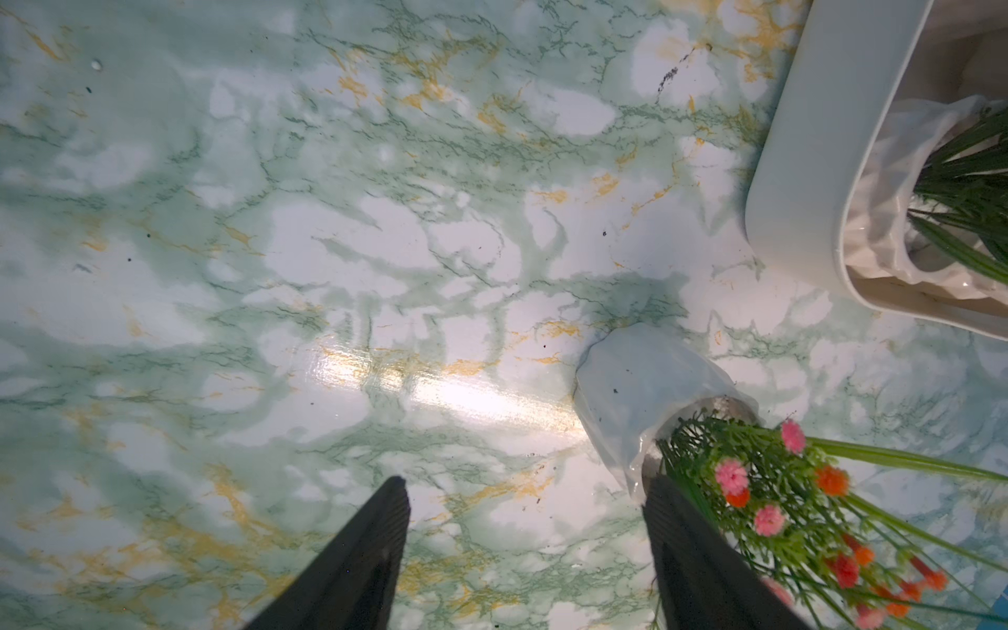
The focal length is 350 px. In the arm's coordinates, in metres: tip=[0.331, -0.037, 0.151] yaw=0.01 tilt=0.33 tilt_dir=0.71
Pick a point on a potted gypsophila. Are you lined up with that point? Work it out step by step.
Potted gypsophila: at (667, 416)
Going straight down, the gripper lands at: (466, 323)
Offset right in the picture: about 0.090 m
Offset up in the picture: about -0.027 m
Picture right, in the arm's axes = (cos(yaw), sin(yaw)) = (cos(0.01), sin(0.01)) = (1.000, 0.010)
Picture up, in the arm's axes = (-sin(yaw), cos(yaw)) = (-0.010, 1.000)
Move = offset right * picture right + offset up * picture up = 0.090 * (1.000, 0.010) + (-0.027) * (-0.010, 1.000) = (0.090, -0.026) m
Target = tip + move = (0.331, -0.037) + (0.090, -0.026) = (0.421, -0.063) m
Length of the move = sqrt(0.090^2 + (-0.026)^2) = 0.094 m
Lined up (within 0.02 m)? 0.094 >= 0.02, so no
